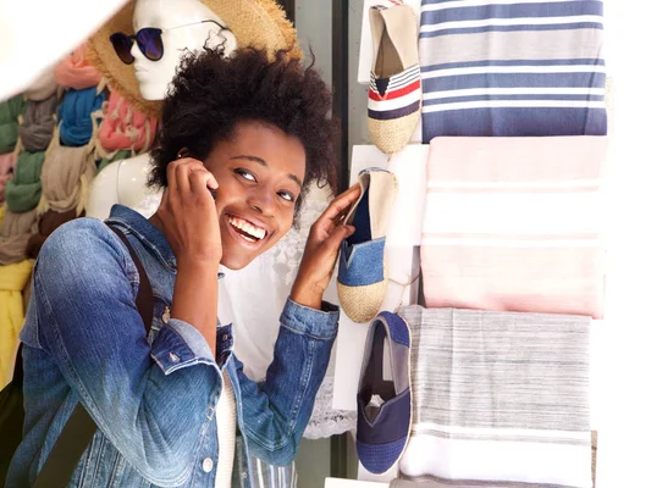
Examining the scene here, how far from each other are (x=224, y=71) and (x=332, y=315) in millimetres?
379

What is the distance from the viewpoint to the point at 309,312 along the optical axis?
44.1 inches

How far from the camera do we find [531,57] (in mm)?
1059

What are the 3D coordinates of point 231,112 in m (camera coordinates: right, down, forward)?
(-0.13, -0.18, 1.07)

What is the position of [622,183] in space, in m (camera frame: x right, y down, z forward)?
(0.40, -0.08, 1.05)

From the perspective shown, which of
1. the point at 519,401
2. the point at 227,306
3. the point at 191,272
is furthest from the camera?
the point at 227,306

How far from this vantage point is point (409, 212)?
3.64 feet

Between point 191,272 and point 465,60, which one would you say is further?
point 465,60

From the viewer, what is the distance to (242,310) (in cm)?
129

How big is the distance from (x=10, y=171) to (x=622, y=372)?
1191 millimetres

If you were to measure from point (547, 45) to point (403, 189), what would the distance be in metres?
0.28

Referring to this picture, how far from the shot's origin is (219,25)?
132cm

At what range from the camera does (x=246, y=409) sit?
111 cm

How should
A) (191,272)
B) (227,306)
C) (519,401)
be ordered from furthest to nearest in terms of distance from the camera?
(227,306) > (519,401) > (191,272)

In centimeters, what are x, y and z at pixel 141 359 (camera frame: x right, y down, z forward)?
(-19, 12, 80)

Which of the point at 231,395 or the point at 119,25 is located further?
the point at 119,25

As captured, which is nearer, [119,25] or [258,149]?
[258,149]

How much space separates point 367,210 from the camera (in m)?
1.11

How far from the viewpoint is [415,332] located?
106cm

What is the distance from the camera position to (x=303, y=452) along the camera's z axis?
1.34m

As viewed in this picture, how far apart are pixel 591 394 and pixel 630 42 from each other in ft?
1.56

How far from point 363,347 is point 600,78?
489mm

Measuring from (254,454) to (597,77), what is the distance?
70 cm
